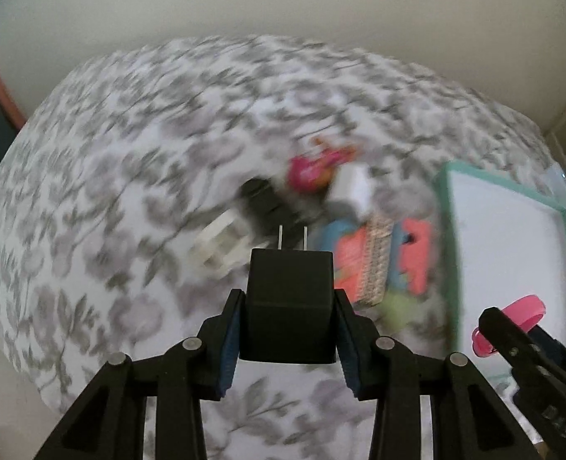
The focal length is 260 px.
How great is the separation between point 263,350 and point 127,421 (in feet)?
0.202

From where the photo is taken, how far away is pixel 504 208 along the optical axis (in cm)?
23.5

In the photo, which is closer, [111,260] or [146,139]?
[111,260]

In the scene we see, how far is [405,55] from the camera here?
1.230 ft

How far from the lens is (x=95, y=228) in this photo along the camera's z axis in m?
0.229

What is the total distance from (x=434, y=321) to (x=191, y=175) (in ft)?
0.921

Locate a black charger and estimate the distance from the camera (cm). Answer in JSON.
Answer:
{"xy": [289, 299], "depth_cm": 10.0}

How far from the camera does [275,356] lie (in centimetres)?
9.5

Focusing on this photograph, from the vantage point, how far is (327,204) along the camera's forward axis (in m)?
0.212

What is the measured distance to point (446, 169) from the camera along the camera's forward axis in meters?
0.224

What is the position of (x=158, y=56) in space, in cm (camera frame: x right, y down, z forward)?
(-25.1, -35.0, 38.0)

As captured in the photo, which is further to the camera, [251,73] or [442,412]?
[251,73]

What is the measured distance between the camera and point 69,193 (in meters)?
0.250

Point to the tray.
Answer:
[510, 261]

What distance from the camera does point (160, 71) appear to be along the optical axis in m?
0.352

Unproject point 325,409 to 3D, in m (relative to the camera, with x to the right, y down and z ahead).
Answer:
(0.034, 0.144, 0.167)

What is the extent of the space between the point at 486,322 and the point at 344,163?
7.23 inches

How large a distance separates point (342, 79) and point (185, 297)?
0.349m

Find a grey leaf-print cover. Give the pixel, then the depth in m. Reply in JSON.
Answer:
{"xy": [100, 178], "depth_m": 0.256}

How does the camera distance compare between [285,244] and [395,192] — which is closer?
[285,244]
